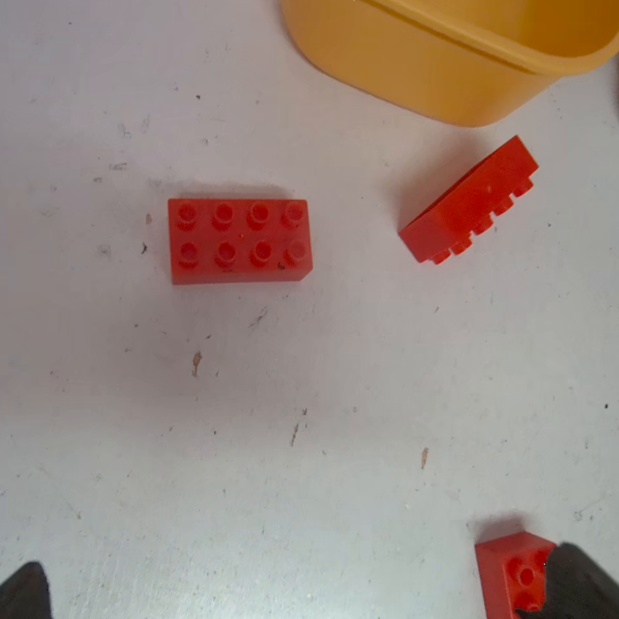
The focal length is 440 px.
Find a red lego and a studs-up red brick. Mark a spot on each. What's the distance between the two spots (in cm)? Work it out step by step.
Red lego: at (233, 239), depth ≈ 19.4 cm
Studs-up red brick: at (509, 557), depth ≈ 20.5 cm
Offset in the image plane ≈ 18.9 cm
Depth offset = 20.5 - 19.4 = 1.1 cm
Straight-line distance = √(offset in the image plane² + depth offset²) = √(18.9² + 1.1²) = 18.9 cm
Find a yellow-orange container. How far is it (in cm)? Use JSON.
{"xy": [453, 36], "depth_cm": 17.6}
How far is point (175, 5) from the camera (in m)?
0.22
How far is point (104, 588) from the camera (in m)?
0.18
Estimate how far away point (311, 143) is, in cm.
22.6
